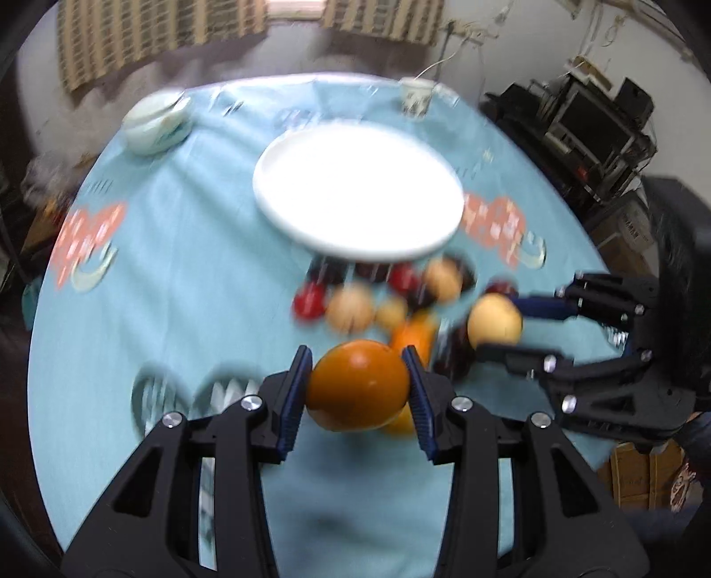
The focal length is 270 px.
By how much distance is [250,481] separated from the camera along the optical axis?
0.05 meters

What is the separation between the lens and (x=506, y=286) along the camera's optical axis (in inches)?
10.08

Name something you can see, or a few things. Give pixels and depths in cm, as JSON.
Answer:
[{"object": "dark orange fruit", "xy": [358, 389], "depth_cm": 9.2}, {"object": "lidded ceramic bowl", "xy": [156, 120], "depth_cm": 27.7}, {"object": "white plate", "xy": [356, 209], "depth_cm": 31.0}, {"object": "paper cup", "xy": [416, 96], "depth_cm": 43.4}]

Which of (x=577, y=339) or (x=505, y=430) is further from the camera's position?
(x=577, y=339)

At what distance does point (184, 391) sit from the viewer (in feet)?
0.59

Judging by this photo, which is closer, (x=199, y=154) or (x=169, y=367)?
(x=169, y=367)

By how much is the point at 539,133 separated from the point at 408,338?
1247 millimetres

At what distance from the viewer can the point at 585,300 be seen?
0.441 ft

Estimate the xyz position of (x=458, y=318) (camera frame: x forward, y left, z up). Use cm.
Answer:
(26.7, -10.7, -3.8)

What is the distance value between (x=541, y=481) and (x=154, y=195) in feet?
1.40

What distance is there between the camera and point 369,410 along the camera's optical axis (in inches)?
3.58

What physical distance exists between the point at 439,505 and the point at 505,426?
6.86 inches

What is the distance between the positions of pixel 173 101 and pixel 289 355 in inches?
16.83

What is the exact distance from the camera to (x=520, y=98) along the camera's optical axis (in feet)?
2.88

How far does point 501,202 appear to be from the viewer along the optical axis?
38.0cm

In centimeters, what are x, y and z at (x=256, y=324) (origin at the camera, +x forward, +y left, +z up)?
(22.8, 8.7, -3.8)

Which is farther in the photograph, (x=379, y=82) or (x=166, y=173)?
(x=379, y=82)

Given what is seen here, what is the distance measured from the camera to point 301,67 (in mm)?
841
